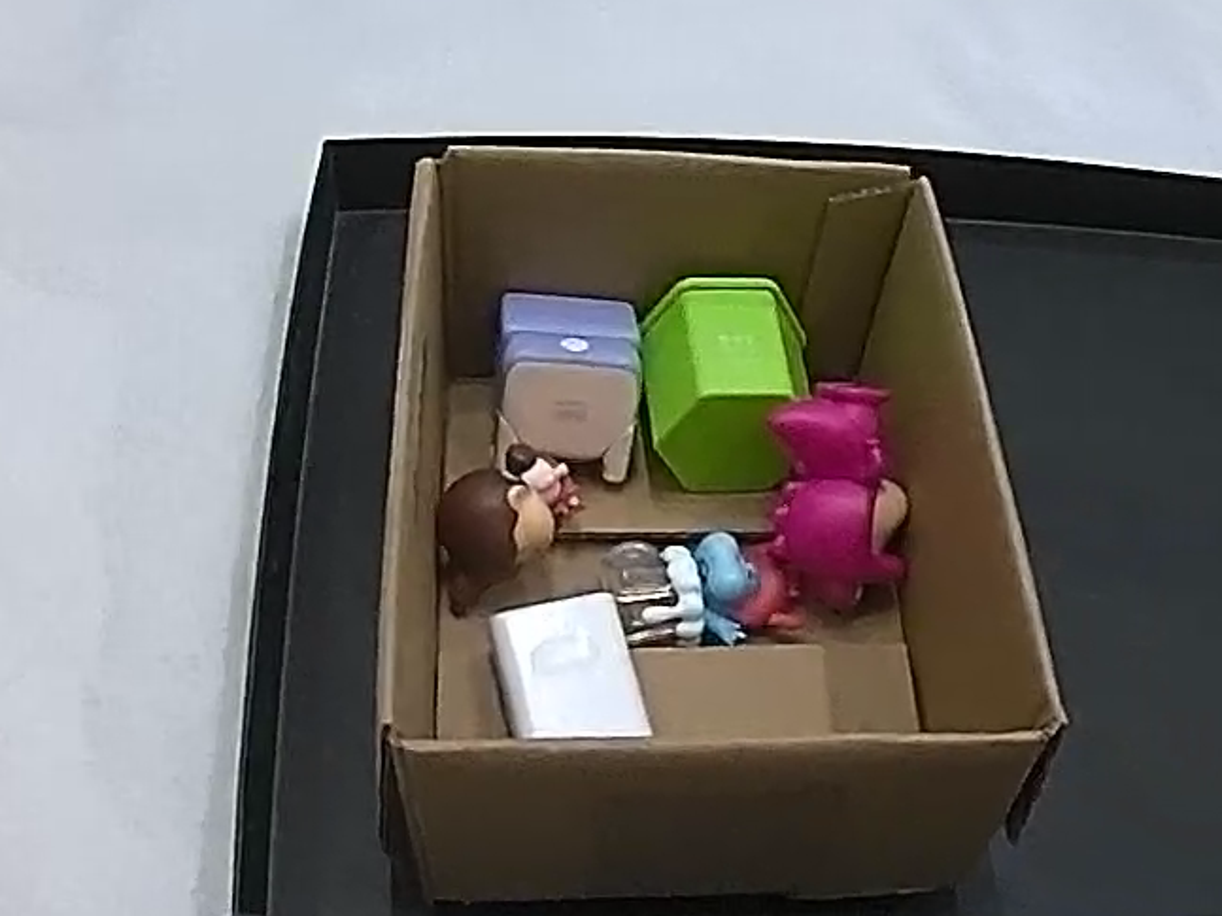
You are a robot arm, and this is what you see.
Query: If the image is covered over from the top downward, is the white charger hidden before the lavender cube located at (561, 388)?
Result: no
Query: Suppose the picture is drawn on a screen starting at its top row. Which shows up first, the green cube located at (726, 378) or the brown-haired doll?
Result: the green cube
